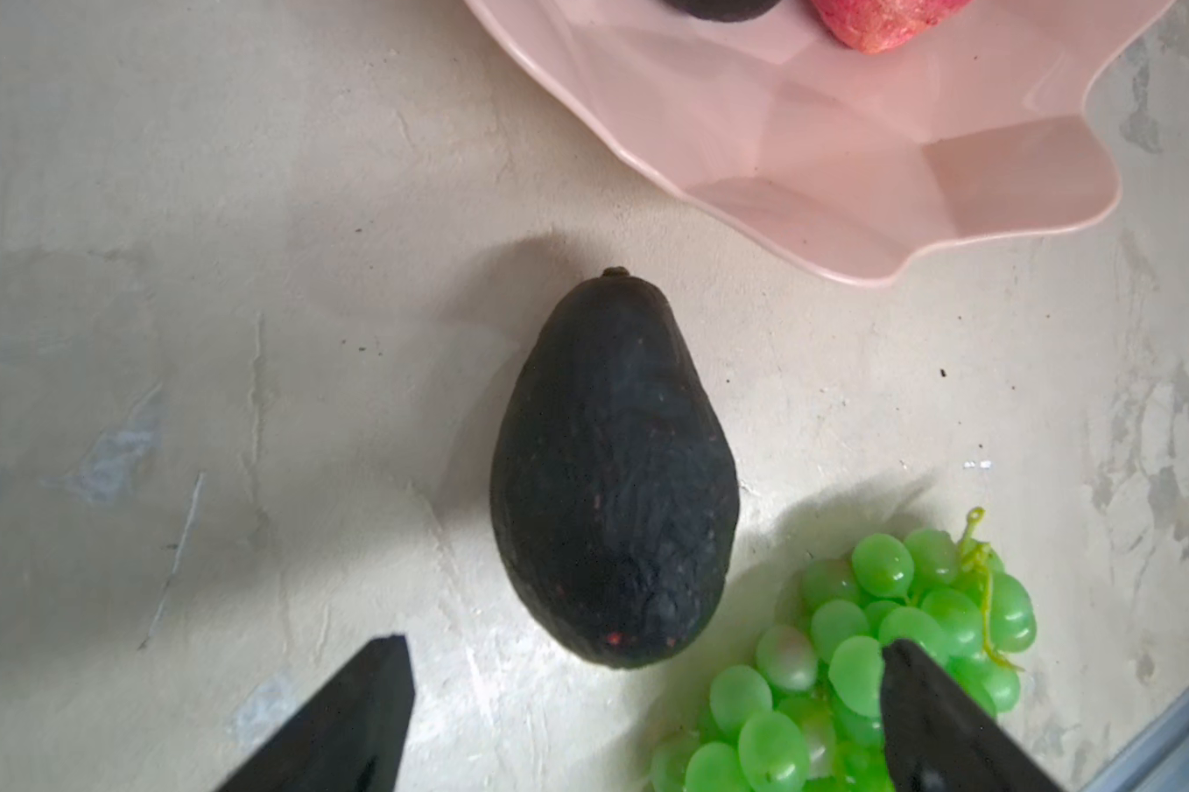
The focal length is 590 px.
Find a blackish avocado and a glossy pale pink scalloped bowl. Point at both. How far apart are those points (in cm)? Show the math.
Blackish avocado: at (613, 485), depth ~ 13.1 cm
Glossy pale pink scalloped bowl: at (863, 161), depth ~ 19.2 cm
Offset across the image ~ 11.6 cm
Depth offset = 19.2 - 13.1 = 6.1 cm
Straight-line distance = sqrt(offset across the image**2 + depth offset**2) = sqrt(11.6**2 + 6.1**2) = 13.1 cm
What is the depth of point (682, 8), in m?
0.183
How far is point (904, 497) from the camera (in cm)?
22.7
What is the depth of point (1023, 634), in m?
0.192
